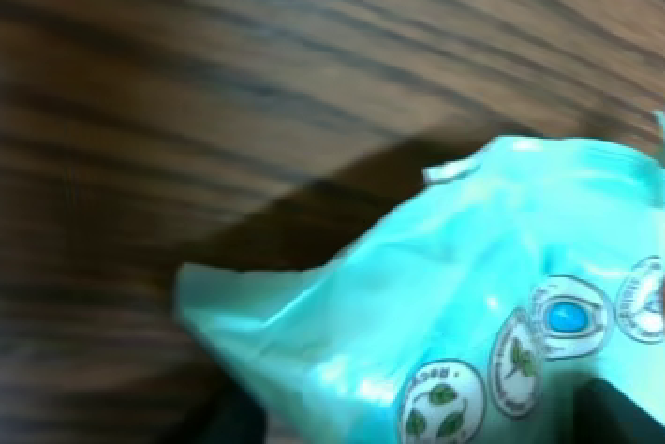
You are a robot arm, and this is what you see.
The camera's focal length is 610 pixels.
> From the wrist cam's point of view, where is the teal packet relative to the gripper's aim, horizontally and vertically (cm)? Answer in JSON. Count left and down as positive.
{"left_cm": 0.0, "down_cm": -1.9}
> Tell me the distance from the camera to the teal packet. Answer in cm. Answer in JSON.
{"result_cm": 8.0}
